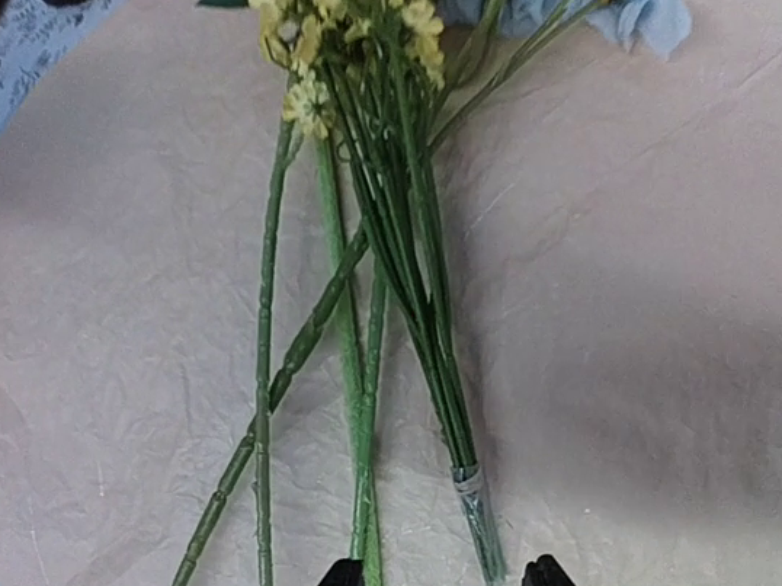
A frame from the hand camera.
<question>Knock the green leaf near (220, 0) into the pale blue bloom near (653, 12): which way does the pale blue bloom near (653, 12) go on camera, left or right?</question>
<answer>Right</answer>
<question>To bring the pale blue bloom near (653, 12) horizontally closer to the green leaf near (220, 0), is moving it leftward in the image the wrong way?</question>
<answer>No</answer>
